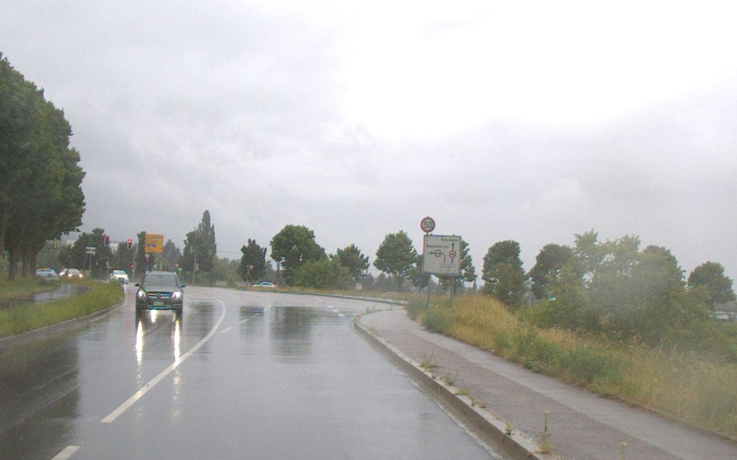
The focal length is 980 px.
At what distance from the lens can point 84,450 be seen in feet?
28.1

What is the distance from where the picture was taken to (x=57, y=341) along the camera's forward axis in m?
26.2

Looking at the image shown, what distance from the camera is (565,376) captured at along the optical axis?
1451 cm

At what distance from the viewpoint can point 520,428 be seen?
9.54m

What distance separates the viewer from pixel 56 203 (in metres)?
58.1

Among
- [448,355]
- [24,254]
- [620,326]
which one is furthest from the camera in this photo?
[24,254]

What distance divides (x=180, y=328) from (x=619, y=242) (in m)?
18.1

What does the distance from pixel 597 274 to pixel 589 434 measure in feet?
68.3

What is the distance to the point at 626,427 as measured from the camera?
32.3 ft

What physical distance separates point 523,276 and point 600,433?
29913mm

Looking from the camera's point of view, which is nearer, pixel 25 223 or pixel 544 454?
pixel 544 454

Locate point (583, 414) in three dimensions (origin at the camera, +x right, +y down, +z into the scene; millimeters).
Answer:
(2306, 1903, 10581)

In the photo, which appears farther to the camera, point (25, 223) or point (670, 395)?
point (25, 223)

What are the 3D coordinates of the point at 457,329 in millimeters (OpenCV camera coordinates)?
(2323, 2507, 25742)

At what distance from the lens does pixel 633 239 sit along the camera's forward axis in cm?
2840

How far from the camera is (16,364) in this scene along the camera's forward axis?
21908 millimetres

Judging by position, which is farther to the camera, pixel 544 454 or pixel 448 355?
pixel 448 355

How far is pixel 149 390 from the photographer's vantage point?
13443mm

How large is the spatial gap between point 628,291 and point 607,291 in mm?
547

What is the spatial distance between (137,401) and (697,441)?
6610 millimetres

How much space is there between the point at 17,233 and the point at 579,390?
58.0 metres

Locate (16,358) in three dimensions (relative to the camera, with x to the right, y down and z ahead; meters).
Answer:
(-8.00, 2.79, 21.72)

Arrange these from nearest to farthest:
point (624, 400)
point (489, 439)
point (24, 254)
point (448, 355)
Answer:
point (489, 439) < point (624, 400) < point (448, 355) < point (24, 254)
